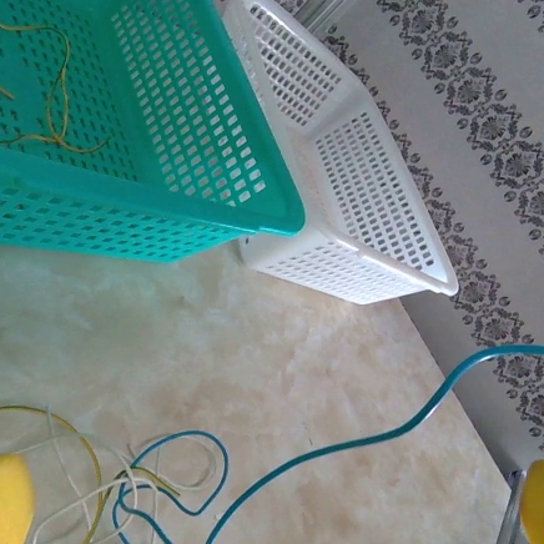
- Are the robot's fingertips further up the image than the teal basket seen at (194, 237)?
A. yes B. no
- B
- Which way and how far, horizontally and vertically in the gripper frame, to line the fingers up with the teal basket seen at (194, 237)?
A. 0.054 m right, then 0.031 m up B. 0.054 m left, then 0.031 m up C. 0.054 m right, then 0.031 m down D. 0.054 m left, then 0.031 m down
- D
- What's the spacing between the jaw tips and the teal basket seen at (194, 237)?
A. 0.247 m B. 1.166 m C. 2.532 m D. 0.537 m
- A
